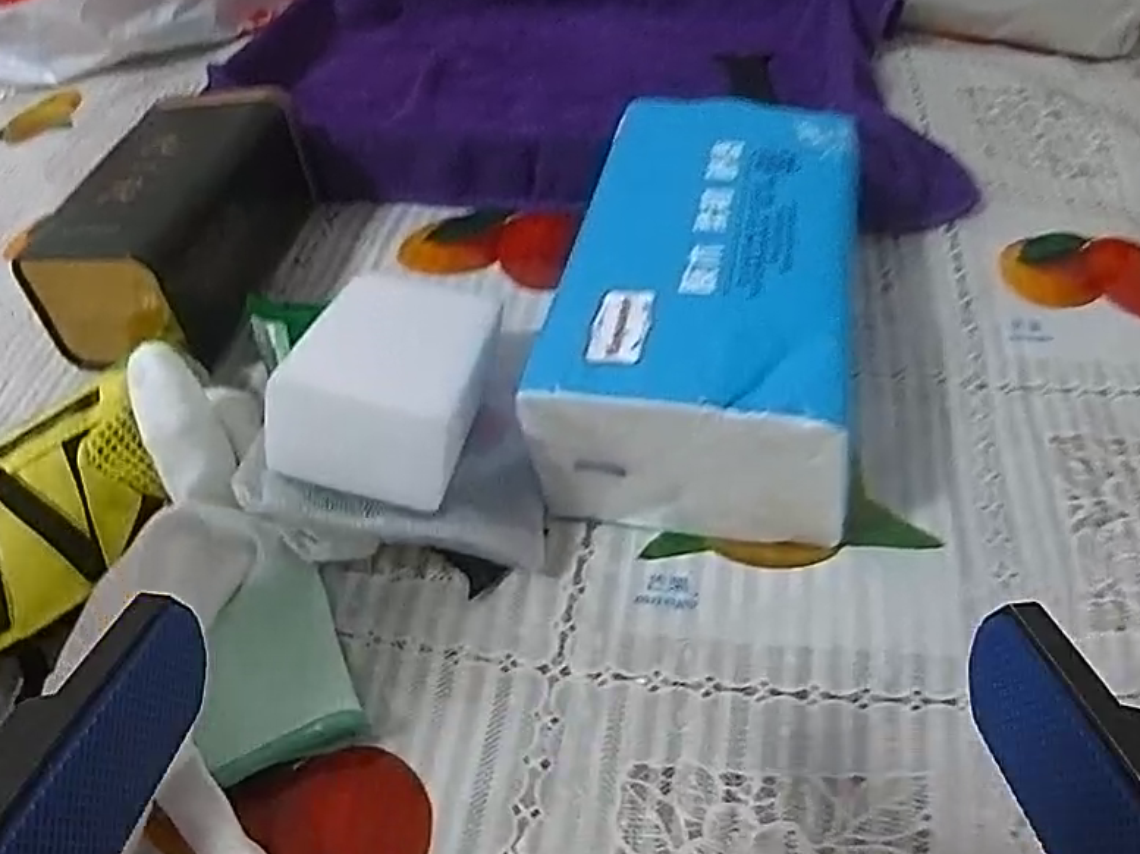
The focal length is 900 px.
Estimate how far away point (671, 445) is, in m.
0.236
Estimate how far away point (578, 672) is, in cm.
23.0
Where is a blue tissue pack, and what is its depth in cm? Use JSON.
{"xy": [687, 376], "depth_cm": 22.9}
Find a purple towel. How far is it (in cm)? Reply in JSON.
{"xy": [476, 85], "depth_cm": 46.9}
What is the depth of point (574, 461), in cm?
24.8
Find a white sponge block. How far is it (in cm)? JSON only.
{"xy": [377, 396], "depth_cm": 22.8}
